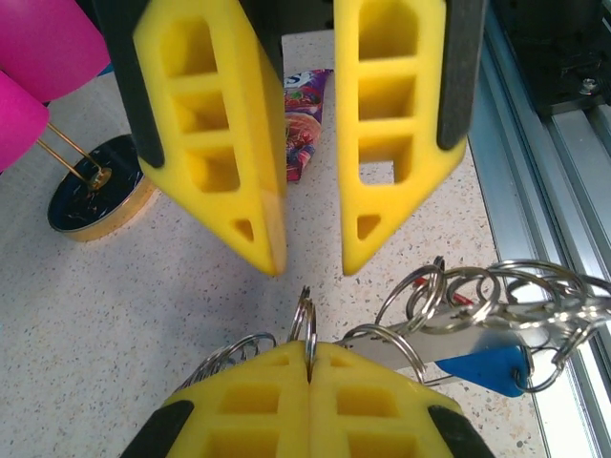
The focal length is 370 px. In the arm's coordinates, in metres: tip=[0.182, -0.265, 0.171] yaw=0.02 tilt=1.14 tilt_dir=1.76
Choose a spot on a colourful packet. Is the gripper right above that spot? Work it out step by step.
Colourful packet: at (303, 119)
Spot straight below the gripper: (408, 441)
Offset right in the picture ≈ -0.056 m
Offset up in the picture ≈ 0.275 m
Picture right, in the arm's axes = (cos(yaw), sin(yaw)) = (cos(0.02), sin(0.02)) = (1.000, 0.020)
Picture up, in the arm's axes = (-sin(yaw), cos(yaw)) = (-0.020, 1.000)
Move = offset right × picture right + offset up × picture up = -0.056 × (1.000, 0.020) + 0.275 × (-0.020, 1.000) = (-0.061, 0.274) m
Goal = tip + move = (0.182, -0.265) + (-0.061, 0.274) = (0.121, 0.009) m
Distance to move = √((-0.061)² + 0.274²) = 0.281 m
Lined up (within 0.02 m)? 0.281 ≥ 0.02, so no
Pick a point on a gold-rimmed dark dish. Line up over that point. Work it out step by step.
Gold-rimmed dark dish: at (94, 198)
Spot straight below the gripper: (408, 441)
Offset right in the picture ≈ -0.320 m
Offset up in the picture ≈ 0.253 m
Picture right, in the arm's axes = (cos(yaw), sin(yaw)) = (cos(0.02), sin(0.02)) = (1.000, 0.020)
Picture up, in the arm's axes = (-sin(yaw), cos(yaw)) = (-0.020, 1.000)
Move = offset right × picture right + offset up × picture up = -0.320 × (1.000, 0.020) + 0.253 × (-0.020, 1.000) = (-0.325, 0.247) m
Goal = tip + move = (0.182, -0.265) + (-0.325, 0.247) = (-0.143, -0.018) m
Distance to move = √((-0.325)² + 0.247²) = 0.408 m
Lined up before the move (within 0.02 m)? 0.408 ≥ 0.02, so no
